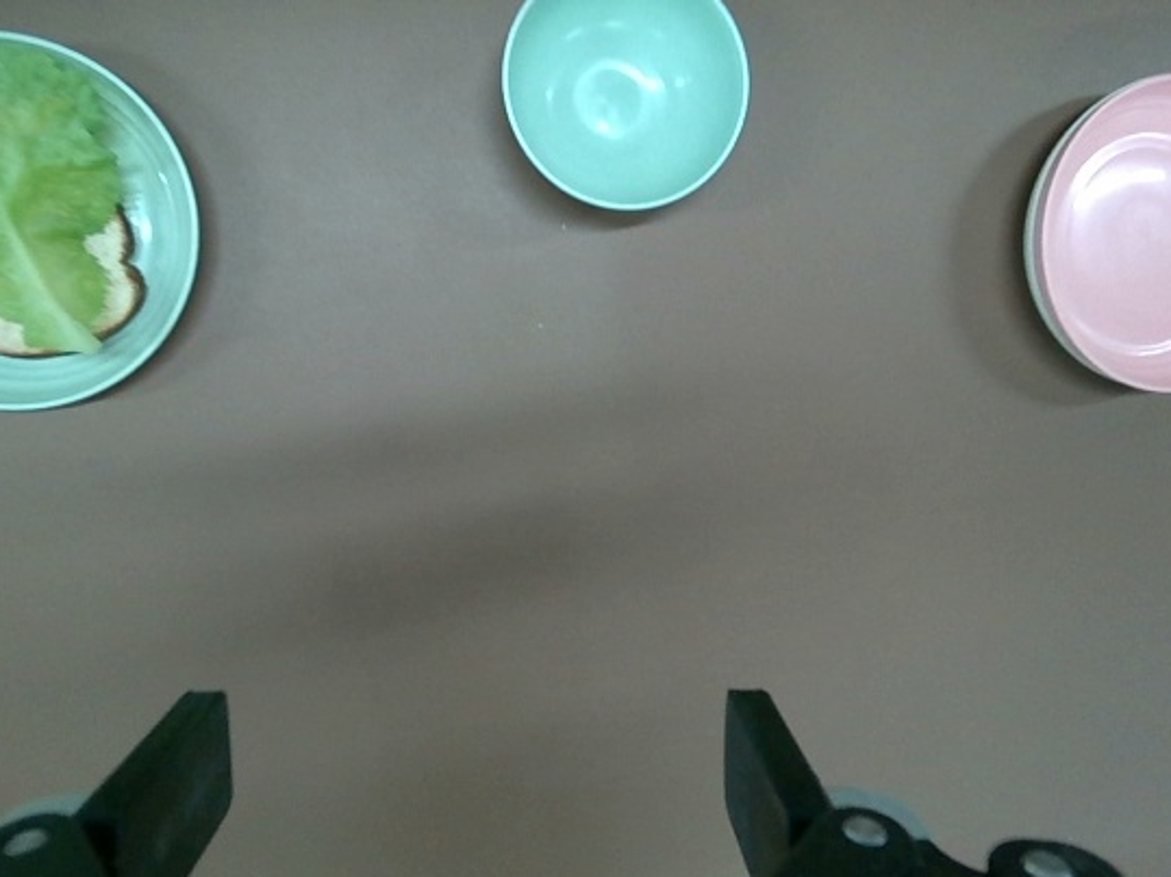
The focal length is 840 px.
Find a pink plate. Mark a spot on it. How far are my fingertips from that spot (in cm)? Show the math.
Where the fingertips would meet: pixel (479, 709), depth ~ 16.4 cm
Pink plate: pixel (1126, 198), depth ~ 53.5 cm
Ahead = object depth - fingertip depth = 53.5 - 16.4 = 37.1 cm
Right of the fingertips ~ 39.2 cm
Down from the fingertips ~ -18.6 cm
Total distance = sqrt(ahead**2 + right**2 + down**2) = sqrt(37.1**2 + 39.2**2 + (-18.6)**2) = 57.1 cm
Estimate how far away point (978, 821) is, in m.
0.583
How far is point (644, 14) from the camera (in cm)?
47.4
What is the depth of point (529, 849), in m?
0.544
